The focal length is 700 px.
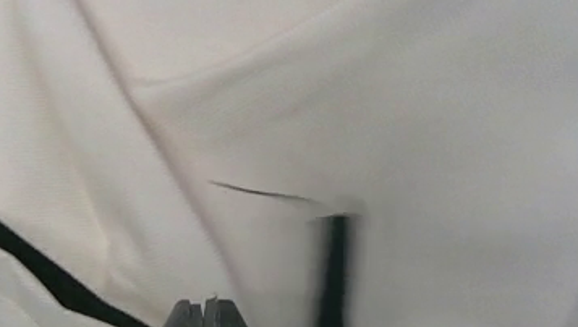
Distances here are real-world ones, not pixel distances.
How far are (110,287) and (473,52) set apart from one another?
0.120 meters

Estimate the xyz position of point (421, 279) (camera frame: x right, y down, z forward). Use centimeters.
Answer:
(3.6, 3.2, 19.7)

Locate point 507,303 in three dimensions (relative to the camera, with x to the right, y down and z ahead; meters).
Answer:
(0.059, 0.038, 0.195)

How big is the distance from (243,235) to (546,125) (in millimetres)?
85

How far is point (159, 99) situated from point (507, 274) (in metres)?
0.106

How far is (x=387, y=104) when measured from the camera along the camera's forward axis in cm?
19.1

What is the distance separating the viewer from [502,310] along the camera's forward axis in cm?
19.5

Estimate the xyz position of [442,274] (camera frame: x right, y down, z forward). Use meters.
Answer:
(0.042, 0.031, 0.196)

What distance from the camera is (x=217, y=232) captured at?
20.0cm

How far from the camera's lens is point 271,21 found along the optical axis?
0.194 metres

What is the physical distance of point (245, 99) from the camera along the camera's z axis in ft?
0.639

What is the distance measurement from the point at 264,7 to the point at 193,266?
7.4 centimetres

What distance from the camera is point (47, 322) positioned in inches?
8.31

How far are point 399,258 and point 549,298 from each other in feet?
0.133

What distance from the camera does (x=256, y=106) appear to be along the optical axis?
0.641ft

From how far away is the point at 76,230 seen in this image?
0.207 meters

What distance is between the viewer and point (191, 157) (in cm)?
20.0

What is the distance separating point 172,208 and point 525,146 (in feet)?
0.315
